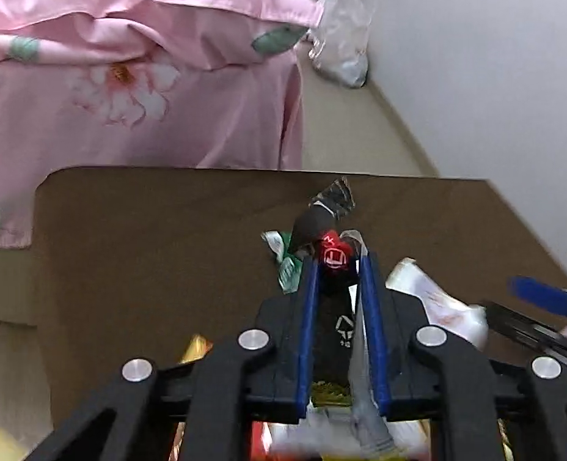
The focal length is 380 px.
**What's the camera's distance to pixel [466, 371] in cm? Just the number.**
6.6

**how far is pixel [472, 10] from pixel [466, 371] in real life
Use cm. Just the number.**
132.6

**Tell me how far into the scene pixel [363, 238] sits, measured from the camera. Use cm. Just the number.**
33.8

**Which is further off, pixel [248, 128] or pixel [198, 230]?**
pixel [248, 128]

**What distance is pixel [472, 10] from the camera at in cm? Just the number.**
98.0

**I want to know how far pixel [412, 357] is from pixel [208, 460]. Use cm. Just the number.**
4.8

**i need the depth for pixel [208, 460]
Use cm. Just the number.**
5.2

